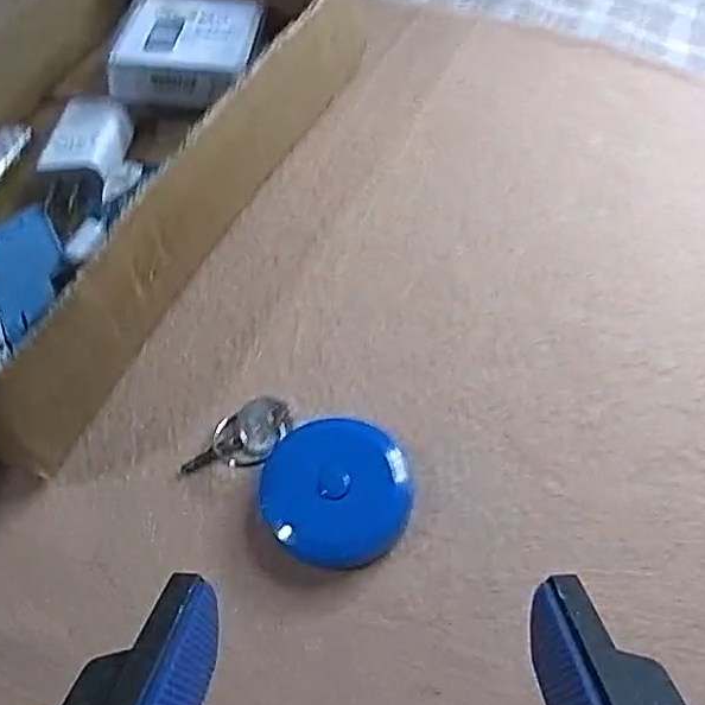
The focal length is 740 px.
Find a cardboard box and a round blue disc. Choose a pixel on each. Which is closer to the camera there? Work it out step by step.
Cardboard box: pixel (42, 57), depth ~ 33.5 cm
Round blue disc: pixel (338, 487), depth ~ 23.0 cm
Compare the depths: 23.0 < 33.5
Answer: round blue disc
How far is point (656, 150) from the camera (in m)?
0.307
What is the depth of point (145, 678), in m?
0.086
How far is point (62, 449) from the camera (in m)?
0.249
